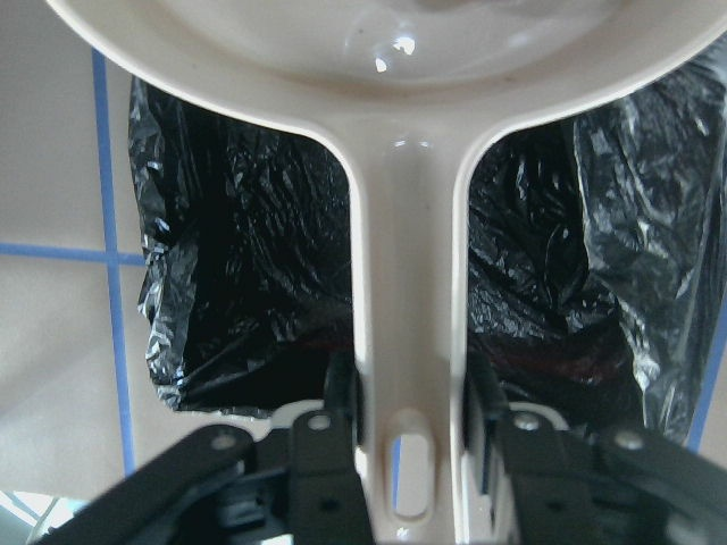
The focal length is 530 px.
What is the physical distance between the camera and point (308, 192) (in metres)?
0.353

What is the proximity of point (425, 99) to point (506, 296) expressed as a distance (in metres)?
0.223

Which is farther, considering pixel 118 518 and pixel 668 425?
pixel 668 425

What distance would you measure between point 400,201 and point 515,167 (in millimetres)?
224

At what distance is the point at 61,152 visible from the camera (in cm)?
41.9

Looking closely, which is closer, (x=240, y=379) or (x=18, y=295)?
(x=240, y=379)

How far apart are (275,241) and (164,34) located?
0.211 m

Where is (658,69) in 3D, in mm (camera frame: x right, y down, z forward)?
(73, -51, 133)

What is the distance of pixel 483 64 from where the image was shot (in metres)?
0.175

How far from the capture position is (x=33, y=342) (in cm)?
44.9

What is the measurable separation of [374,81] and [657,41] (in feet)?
0.277

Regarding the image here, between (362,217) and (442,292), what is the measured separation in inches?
1.16

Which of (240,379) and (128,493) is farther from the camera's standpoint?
(240,379)

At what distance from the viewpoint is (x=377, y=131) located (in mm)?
144

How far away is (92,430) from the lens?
0.460 m

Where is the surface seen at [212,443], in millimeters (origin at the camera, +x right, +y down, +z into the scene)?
(-30, 33, 102)

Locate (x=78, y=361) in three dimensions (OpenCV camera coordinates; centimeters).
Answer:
(-24.8, 7.7, 44.9)

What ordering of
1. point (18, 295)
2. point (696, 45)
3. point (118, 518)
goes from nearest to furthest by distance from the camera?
point (118, 518) < point (696, 45) < point (18, 295)

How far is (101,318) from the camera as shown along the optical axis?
0.440m

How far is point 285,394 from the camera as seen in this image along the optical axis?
36.6cm

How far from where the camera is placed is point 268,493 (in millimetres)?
103

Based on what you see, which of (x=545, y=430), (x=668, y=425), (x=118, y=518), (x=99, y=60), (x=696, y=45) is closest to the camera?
(x=118, y=518)

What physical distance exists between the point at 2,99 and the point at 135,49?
0.370m
